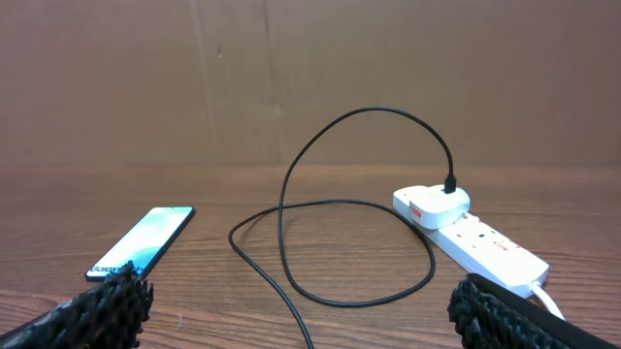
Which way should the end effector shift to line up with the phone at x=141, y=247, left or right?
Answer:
left
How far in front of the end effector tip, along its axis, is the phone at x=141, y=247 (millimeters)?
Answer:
about 264 mm
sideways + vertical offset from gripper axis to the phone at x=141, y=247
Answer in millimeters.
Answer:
left by 224 mm / down by 192 mm
